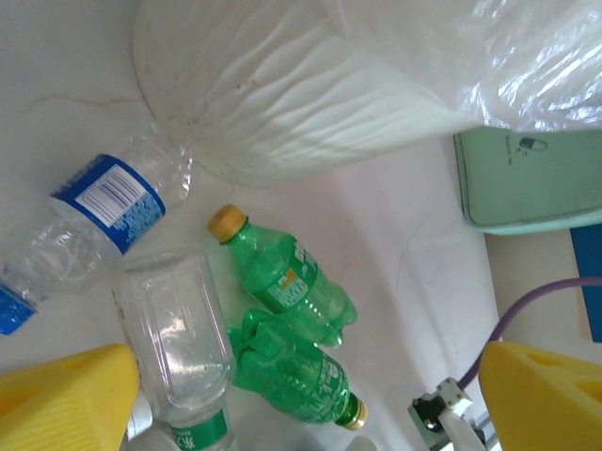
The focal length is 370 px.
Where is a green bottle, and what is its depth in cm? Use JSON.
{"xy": [278, 272], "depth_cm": 29.6}
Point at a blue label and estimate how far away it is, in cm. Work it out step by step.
Location: (107, 192)
Edge pixels: (81, 171), (143, 233)
Apparent size = sqrt((143 - 81)**2 + (233 - 171)**2) = 88 px
Physical size ~ 5.3 cm
Distance from the camera = focal length * physical size / apparent size = 370 * 5.3 / 88 = 22.3 cm
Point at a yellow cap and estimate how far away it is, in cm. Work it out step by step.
Location: (227, 223)
Edge pixels: (213, 236), (239, 210)
Apparent size = sqrt((239 - 213)**2 + (236 - 210)**2) = 37 px
Physical size ~ 2.9 cm
Distance from the camera = focal length * physical size / apparent size = 370 * 2.9 / 37 = 29.0 cm
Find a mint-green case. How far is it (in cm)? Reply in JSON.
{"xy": [525, 182], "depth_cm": 58.8}
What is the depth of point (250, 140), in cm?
26.7
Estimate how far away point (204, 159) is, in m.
0.32
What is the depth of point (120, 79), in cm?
29.4
